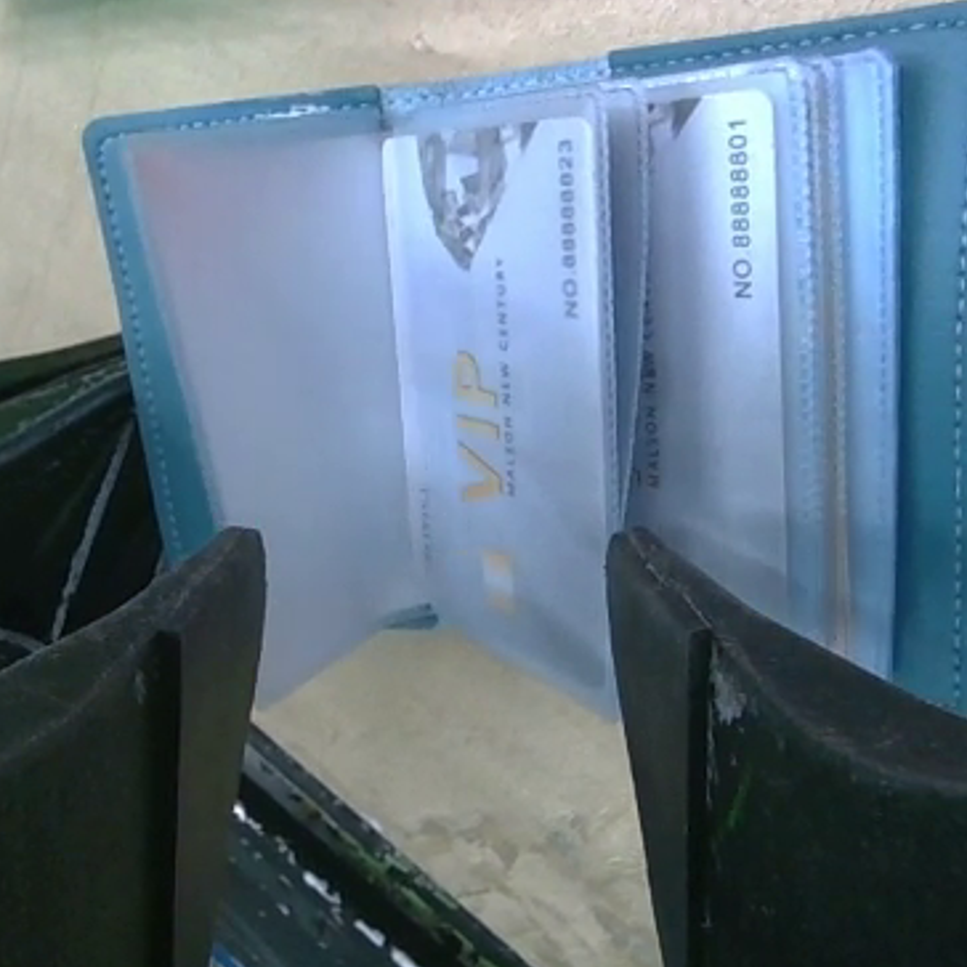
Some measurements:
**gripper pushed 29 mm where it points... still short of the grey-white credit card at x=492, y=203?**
yes

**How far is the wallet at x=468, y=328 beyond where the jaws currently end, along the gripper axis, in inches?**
About 1.4 in, forward only.

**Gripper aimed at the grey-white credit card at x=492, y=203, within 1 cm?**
no

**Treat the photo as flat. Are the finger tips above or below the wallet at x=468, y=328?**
The finger tips appear below the wallet at x=468, y=328 in the photo.

